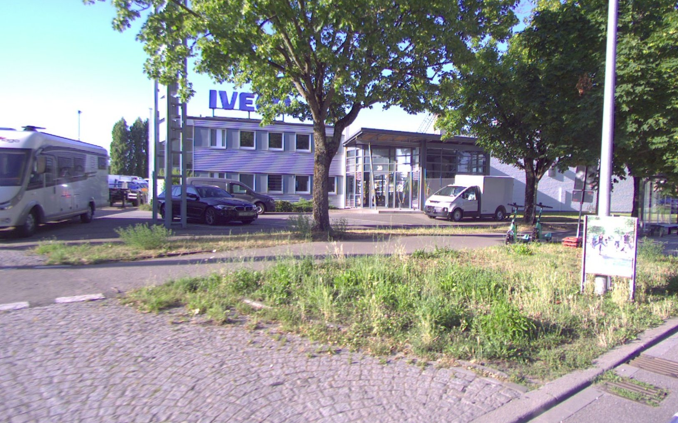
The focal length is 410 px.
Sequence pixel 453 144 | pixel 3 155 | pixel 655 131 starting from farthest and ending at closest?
pixel 453 144 → pixel 3 155 → pixel 655 131

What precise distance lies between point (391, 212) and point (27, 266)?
18547 mm

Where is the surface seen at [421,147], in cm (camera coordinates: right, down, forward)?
(518, -387, 2584)

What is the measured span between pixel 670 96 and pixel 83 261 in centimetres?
1173

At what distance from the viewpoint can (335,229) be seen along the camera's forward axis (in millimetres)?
11774

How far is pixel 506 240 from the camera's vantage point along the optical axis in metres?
11.7

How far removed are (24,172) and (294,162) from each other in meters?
19.1

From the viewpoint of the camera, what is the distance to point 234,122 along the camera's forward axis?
27.9m

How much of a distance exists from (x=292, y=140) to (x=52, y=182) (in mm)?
18136

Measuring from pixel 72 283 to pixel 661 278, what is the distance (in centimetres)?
955

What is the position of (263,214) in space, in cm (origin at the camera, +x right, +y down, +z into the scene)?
(-368, 14, 2065)

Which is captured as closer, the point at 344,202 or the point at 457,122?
the point at 457,122

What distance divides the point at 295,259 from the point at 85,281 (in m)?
3.06

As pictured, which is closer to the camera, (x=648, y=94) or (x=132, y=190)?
(x=648, y=94)

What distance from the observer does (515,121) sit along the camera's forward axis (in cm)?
1793

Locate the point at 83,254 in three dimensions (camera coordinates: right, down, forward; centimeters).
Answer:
(-472, 76, 789)

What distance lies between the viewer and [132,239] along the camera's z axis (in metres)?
9.00

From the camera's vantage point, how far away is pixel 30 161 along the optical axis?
12028 millimetres

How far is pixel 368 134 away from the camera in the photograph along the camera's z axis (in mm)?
25902

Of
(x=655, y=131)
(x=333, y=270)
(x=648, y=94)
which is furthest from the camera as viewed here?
(x=655, y=131)

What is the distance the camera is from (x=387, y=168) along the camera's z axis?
27.6 metres

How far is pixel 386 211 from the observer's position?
2426cm

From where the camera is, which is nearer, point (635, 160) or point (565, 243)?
point (635, 160)
